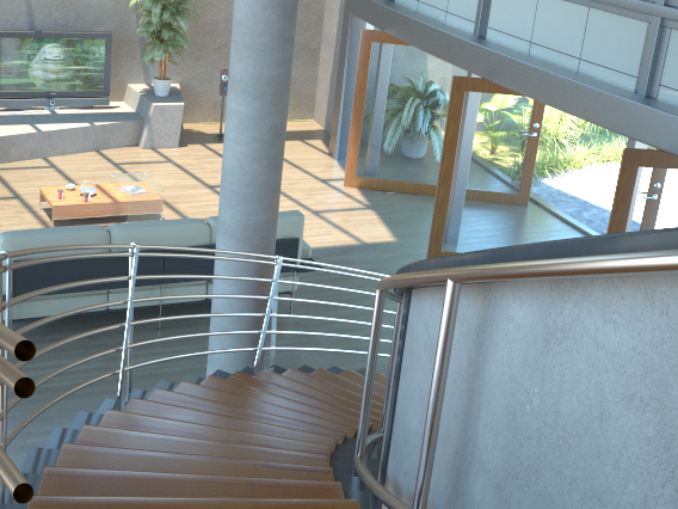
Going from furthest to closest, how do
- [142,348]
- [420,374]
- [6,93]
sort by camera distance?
[6,93]
[142,348]
[420,374]

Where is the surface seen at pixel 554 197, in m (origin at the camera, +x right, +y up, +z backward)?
(2.19, 0.58, -10.96)

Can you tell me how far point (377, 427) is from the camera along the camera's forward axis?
5.85m

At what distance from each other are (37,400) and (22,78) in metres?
7.07

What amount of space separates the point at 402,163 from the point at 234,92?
7.03 meters

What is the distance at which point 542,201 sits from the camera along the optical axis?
11.0 meters

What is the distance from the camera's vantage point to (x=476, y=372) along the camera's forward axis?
112 inches

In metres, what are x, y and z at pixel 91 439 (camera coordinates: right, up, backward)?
(-0.95, -0.70, -4.02)

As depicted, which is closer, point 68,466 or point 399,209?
point 68,466

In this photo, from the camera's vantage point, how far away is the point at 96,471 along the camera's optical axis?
340 cm

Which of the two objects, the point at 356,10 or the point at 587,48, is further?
the point at 356,10

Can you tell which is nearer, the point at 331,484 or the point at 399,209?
the point at 331,484

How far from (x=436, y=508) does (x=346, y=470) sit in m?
0.96

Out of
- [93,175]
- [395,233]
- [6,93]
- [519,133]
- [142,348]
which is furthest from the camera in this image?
[6,93]

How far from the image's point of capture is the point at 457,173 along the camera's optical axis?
1079 cm

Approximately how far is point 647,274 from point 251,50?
449 centimetres

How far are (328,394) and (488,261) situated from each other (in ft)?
12.5

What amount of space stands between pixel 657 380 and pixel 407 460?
1.53 meters

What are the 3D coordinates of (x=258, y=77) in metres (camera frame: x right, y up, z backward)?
(-0.48, 1.05, -6.19)

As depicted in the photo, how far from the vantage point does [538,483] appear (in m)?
2.52

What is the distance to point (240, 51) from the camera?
6.18 m

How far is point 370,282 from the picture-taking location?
411 inches

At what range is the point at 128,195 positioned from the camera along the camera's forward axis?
37.2 feet
